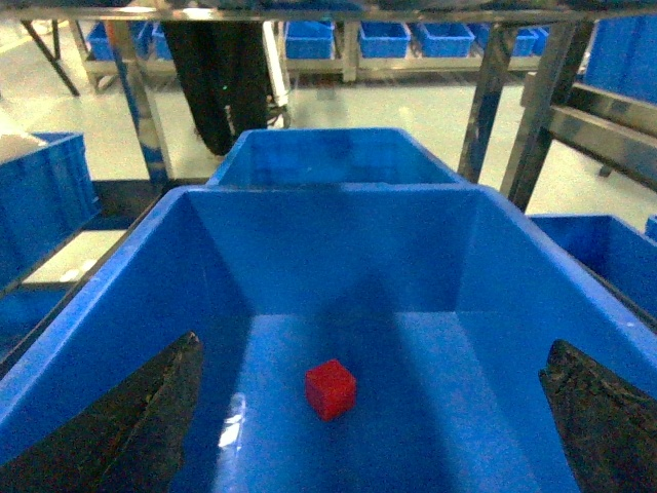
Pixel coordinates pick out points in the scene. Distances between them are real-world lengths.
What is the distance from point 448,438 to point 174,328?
0.901ft

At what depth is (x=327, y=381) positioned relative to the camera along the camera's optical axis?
0.384 metres

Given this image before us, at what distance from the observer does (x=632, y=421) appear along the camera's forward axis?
7.4 cm

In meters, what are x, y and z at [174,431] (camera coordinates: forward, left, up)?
(0.088, 0.035, -0.038)

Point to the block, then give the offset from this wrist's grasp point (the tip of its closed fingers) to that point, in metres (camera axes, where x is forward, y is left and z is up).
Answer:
(331, 388), offset (0.276, 0.013, -0.100)

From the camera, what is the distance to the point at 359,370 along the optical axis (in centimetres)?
44.6

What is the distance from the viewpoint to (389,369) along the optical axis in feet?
1.470

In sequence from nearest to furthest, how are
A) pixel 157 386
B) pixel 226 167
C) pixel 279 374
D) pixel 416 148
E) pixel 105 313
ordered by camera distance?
pixel 157 386, pixel 105 313, pixel 279 374, pixel 226 167, pixel 416 148

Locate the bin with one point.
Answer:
(329, 189)

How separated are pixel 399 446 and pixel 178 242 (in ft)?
0.935

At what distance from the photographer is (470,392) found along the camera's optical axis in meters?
0.421

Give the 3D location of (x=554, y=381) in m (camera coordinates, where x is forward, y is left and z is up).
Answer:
(0.099, -0.053, -0.031)

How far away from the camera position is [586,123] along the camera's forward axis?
67.5 cm

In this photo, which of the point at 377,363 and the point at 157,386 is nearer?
the point at 157,386

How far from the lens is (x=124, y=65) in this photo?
0.735 m

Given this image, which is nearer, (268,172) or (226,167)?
(226,167)

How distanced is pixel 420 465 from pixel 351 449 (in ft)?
0.199

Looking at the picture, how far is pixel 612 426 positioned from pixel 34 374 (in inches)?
9.60

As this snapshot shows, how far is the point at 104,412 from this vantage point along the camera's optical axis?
7.2cm
